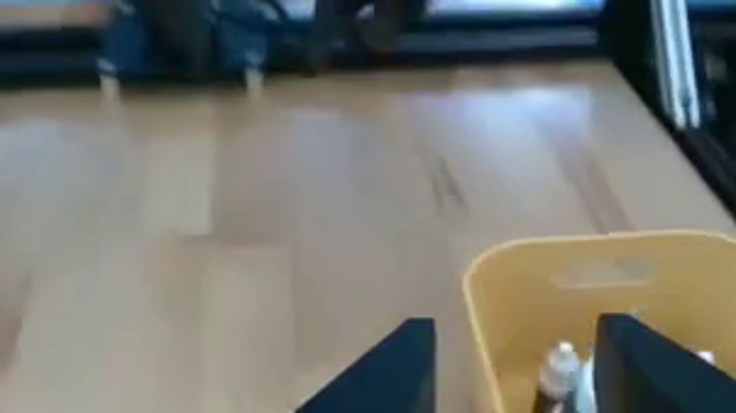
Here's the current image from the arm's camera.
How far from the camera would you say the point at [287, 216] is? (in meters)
about 0.499 meters

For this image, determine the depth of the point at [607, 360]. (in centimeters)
about 9.6 centimeters

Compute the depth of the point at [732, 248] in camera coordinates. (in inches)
about 13.9 inches

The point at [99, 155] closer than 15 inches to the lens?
nope

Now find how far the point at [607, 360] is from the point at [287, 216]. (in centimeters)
about 41.0 centimeters

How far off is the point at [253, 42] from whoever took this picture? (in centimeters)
about 62.6 centimeters

